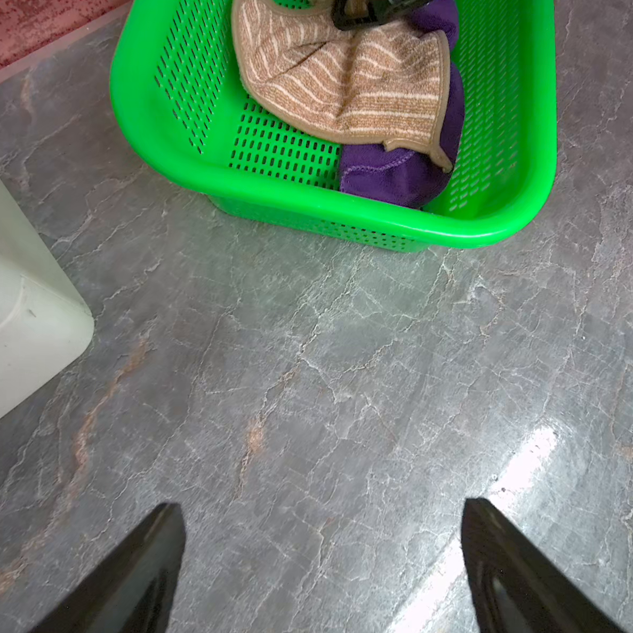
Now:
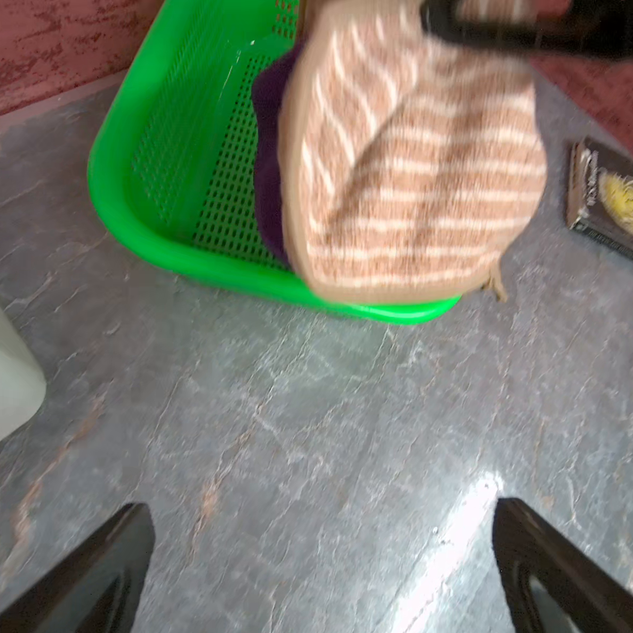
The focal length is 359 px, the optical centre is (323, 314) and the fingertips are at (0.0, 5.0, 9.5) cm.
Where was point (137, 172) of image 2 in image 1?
[163, 90]
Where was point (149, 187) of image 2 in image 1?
[178, 112]
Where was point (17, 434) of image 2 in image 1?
[71, 368]
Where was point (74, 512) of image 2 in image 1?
[128, 443]
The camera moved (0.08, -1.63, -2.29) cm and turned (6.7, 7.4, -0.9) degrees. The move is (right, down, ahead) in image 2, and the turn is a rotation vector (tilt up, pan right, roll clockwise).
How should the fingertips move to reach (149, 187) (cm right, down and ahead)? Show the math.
Match in image 1: (178, 112)
Lens distortion: small
Corrected for the turn = (178, 112) rotated by (-6.7, -7.4, 0.9) degrees = (134, 151)
Parallax in y = 151 - 187 = -36 px
Pixels from centre = 151 - 314 = -163 px
Depth = (focal length * move down - pixels from centre * move ahead) / parallax = (359 * (-1.63) - (-163) * (-2.29)) / (-36) = (-585.17 - 373.27) / (-36) = -958.44 / (-36) = 26.6 cm
Right of the camera ≈ -12.9 cm
Down from the camera ≈ -8.8 cm
From the fingertips = (right, down, depth) - fingertips = (-12.9, -8.8, 26.6) - (0.0, 5.0, 9.5) = (-12.9, -13.8, 17.1) cm
If I closed now, would that point be between the fingertips? no
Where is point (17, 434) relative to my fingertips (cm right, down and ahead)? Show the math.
Match in image 1: (71, 368)
Lens distortion: small
Corrected for the turn = (71, 368) rotated by (-6.7, -7.4, 0.9) degrees = (-15, 416)
Parallax in x = -15 - 17 = -32 px
Pixels from centre = -15 - 323 = -338 px
Depth = (focal length * move right - pixels from centre * move ahead) / parallax = (359 * 0.08 - (-338) * (-2.29)) / (-32) = (28.72 - 774.02) / (-32) = -745.3 / (-32) = 23.3 cm
Right of the camera ≈ -19.9 cm
Down from the camera ≈ 7.3 cm
From the fingertips = (right, down, depth) - fingertips = (-19.9, 7.3, 23.3) - (0.0, 5.0, 9.5) = (-19.9, 2.3, 13.8) cm
If I closed now, would that point be between the fingertips? no
